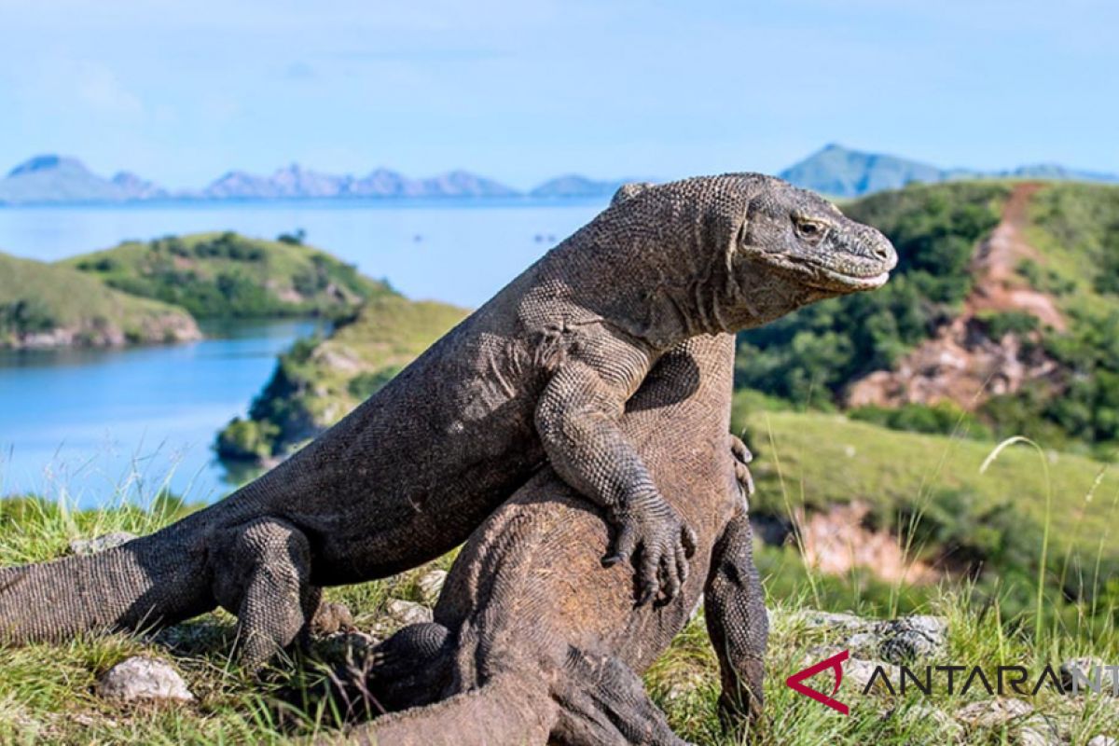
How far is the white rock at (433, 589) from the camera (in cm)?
833.6
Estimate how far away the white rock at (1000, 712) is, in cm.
657.0
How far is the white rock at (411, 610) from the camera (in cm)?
782.0
